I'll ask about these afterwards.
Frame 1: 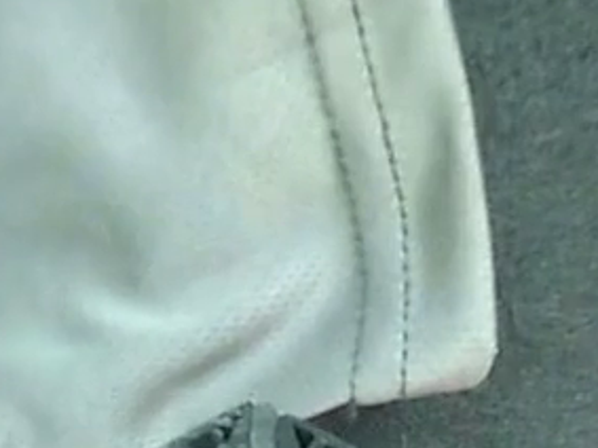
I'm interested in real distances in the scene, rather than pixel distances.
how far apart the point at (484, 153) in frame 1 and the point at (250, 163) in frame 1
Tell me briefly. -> Approximately 0.039 m.
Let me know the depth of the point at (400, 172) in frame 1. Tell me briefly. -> 0.144 m or so.
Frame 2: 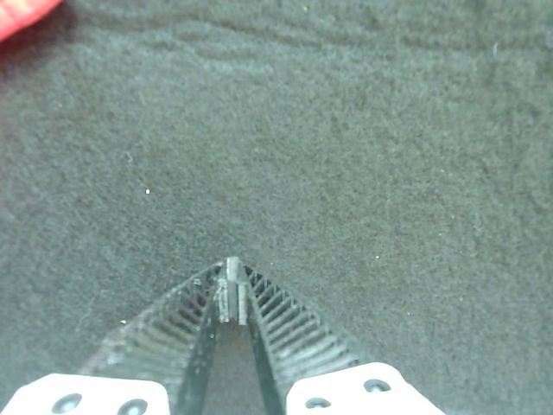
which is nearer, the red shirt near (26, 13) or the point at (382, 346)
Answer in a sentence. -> The red shirt near (26, 13) is nearer the lens.
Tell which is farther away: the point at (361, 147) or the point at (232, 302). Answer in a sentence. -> It's the point at (361, 147).
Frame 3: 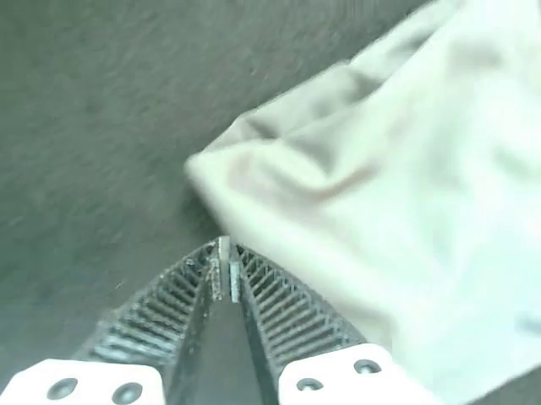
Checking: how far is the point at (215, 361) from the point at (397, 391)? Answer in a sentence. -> I get 0.116 m.
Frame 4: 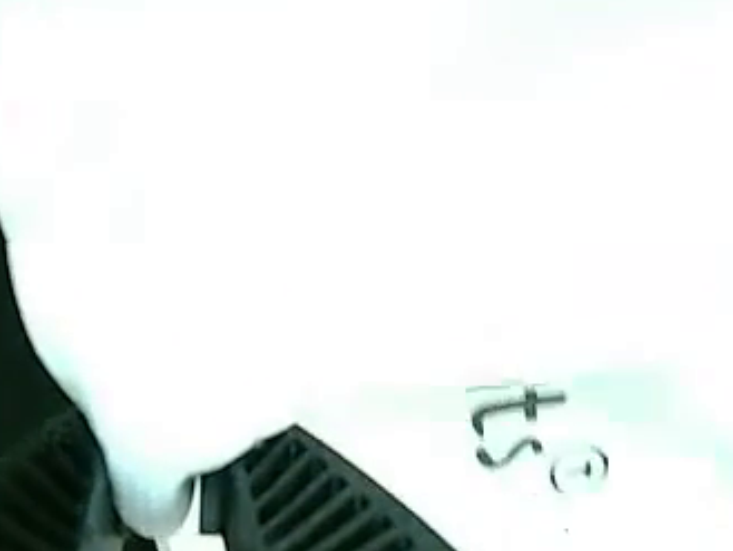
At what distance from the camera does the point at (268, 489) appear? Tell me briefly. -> 0.111 m, roughly.
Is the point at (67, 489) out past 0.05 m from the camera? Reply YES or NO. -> YES.
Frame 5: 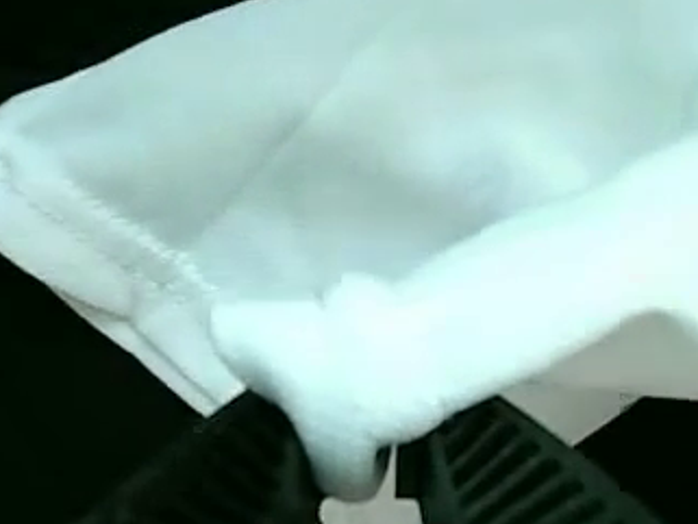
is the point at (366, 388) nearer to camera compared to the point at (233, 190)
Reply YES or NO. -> YES.
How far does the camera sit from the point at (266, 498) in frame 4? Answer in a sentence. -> That's 0.109 m.
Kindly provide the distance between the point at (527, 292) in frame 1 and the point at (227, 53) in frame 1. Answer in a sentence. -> They're about 0.063 m apart.
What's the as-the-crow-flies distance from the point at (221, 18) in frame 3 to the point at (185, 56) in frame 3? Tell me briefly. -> About 0.023 m.
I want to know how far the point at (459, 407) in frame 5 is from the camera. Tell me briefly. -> About 0.120 m from the camera.
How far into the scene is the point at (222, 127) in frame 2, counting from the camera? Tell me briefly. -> Approximately 0.156 m.
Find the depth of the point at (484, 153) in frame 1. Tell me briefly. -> Roughly 0.156 m from the viewpoint.
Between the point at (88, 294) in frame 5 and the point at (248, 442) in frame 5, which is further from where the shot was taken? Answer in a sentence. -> The point at (88, 294) in frame 5 lies farther out.
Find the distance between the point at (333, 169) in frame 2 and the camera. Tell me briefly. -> 0.162 m or so.
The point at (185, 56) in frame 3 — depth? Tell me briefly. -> Maybe 0.168 m.
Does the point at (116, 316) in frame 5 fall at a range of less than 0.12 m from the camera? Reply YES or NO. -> NO.
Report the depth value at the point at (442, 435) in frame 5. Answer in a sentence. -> It's roughly 0.115 m from the lens.
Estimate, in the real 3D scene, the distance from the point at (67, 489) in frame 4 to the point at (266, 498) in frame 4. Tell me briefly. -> Estimated: 0.021 m.
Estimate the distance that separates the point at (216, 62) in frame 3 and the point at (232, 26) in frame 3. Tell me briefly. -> Close to 0.017 m.
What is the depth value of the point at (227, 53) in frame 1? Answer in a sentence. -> I'd say 0.144 m.
